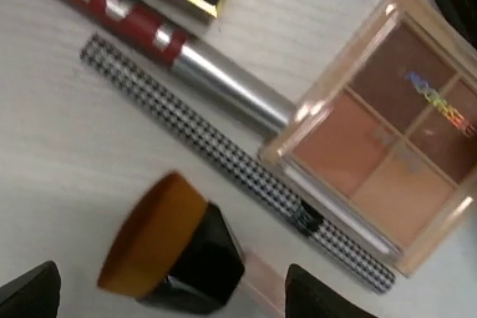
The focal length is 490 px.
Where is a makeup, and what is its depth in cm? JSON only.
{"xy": [151, 96], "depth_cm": 15.3}
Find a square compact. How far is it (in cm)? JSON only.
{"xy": [381, 146], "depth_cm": 15.7}
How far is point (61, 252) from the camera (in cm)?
16.8
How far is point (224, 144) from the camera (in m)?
0.157
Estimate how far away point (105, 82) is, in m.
0.155
